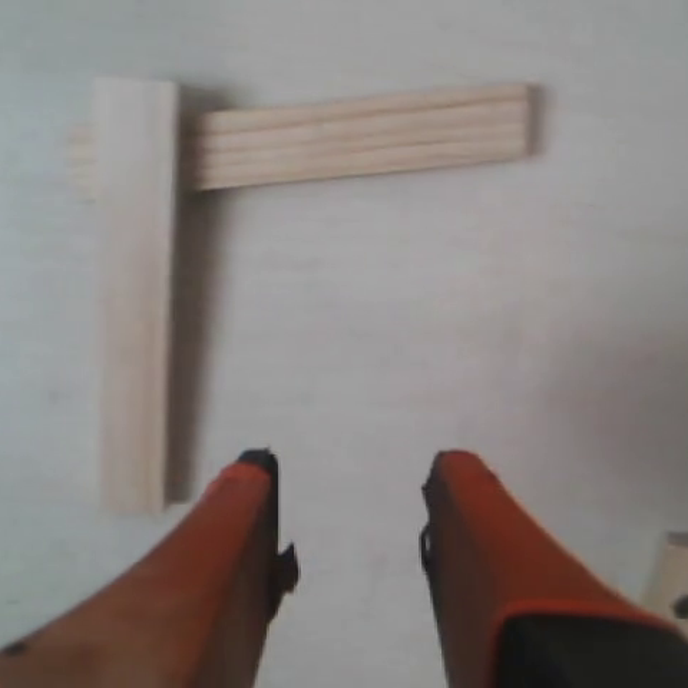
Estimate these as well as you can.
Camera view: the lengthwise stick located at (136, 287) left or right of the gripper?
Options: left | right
left
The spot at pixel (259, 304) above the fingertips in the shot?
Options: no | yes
yes
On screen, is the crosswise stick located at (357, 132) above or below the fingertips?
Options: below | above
above
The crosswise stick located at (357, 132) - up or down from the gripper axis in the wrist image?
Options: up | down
up
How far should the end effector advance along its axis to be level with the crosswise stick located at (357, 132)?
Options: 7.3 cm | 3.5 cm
7.3 cm
